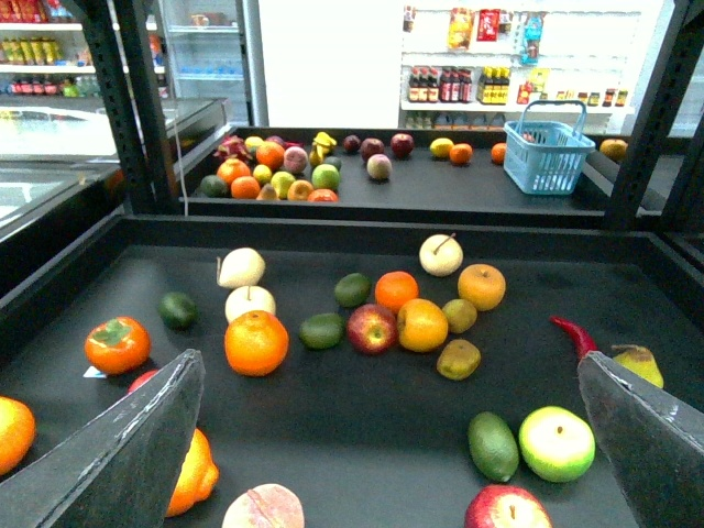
Let me know whether the red apple @ [373, 328] exceeds 60 mm in width.
a. Yes
b. No
Answer: a
Judging from the image, how far is the red chilli @ [578, 336] from the red apple @ [373, 328]?
a. 342 mm
b. 505 mm
Answer: a
Distance of the red chilli @ [578, 336] from the lens?
a. 299 mm
b. 717 mm
c. 463 mm
d. 1110 mm
Answer: b
What depth does the camera see the persimmon @ [117, 344] at?
a. 627 mm
b. 932 mm
Answer: a
